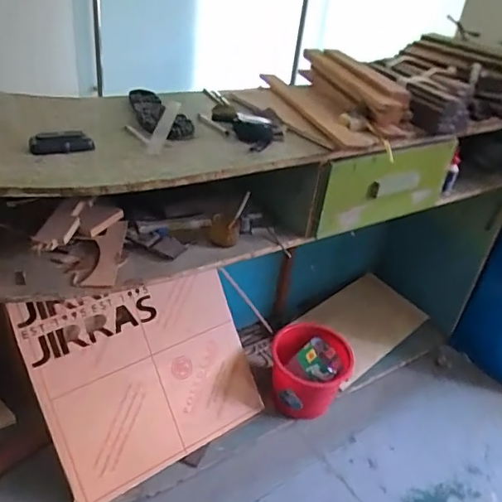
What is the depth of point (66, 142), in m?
0.886
